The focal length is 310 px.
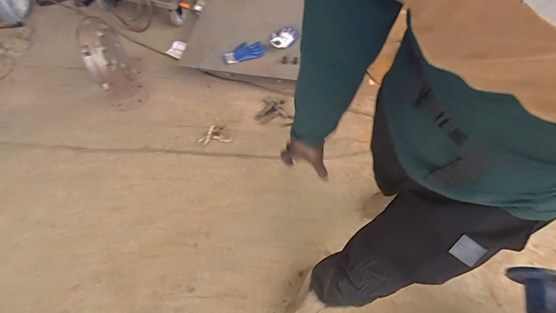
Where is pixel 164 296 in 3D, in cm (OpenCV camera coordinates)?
(-42.8, 52.9, 124.5)

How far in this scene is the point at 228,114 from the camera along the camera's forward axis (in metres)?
1.584

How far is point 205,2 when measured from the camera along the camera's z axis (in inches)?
72.52

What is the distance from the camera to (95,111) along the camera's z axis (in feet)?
5.331

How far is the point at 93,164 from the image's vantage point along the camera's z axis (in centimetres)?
149.6

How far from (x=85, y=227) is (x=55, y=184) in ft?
0.861

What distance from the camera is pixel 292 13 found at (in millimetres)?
1934

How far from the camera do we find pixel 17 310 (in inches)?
50.13

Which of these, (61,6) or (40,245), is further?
(61,6)

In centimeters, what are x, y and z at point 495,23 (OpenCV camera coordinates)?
(15.7, -9.6, 20.8)

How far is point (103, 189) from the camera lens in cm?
143.7

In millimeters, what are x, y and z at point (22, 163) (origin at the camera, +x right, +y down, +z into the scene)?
(-1152, 29, 1501)

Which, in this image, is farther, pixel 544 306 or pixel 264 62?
pixel 264 62

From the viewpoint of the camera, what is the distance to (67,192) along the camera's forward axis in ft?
4.705

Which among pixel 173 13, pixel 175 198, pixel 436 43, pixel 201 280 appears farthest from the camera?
pixel 173 13

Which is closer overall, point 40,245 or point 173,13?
point 40,245

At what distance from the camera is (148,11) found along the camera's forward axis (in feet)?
6.022

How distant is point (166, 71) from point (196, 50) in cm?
20.9

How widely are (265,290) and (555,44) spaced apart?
1.231 metres

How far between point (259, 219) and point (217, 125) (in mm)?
513

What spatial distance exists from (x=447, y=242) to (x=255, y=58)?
1356 mm

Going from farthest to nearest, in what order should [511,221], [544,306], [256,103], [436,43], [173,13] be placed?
[173,13] → [256,103] → [544,306] → [511,221] → [436,43]

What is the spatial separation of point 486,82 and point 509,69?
0.096ft
